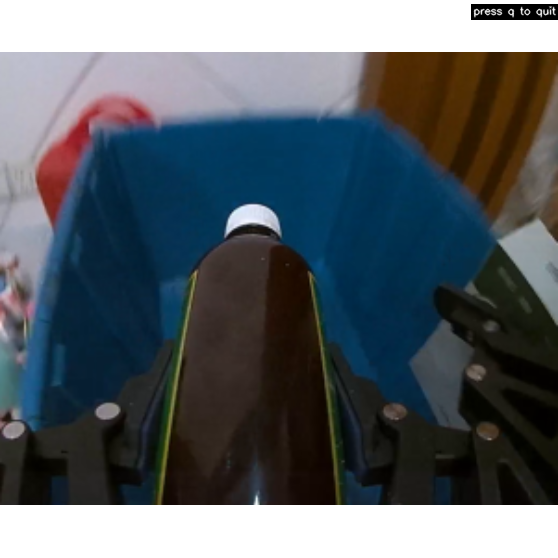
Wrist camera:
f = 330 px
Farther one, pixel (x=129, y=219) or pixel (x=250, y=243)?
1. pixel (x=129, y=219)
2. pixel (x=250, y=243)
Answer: 1
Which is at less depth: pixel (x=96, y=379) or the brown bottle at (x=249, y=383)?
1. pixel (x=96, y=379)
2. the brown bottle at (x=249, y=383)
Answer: 2
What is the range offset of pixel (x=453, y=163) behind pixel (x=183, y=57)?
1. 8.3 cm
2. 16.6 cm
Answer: 2
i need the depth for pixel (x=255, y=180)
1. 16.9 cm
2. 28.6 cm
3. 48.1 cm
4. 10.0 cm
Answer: 3
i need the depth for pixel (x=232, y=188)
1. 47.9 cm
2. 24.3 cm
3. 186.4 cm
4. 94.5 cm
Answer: 1
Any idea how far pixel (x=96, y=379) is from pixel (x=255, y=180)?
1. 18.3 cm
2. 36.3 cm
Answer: 2
